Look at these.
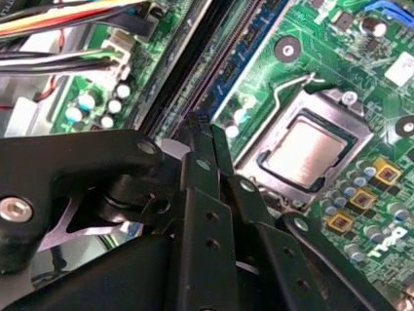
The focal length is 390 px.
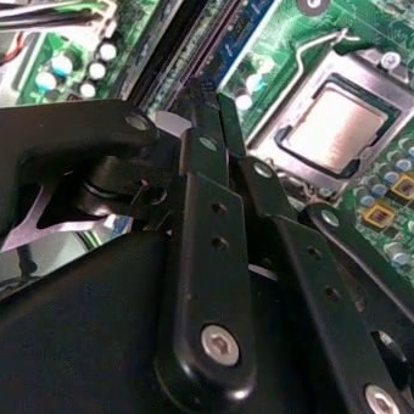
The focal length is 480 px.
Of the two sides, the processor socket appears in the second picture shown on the right.
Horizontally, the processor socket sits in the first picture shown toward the right.
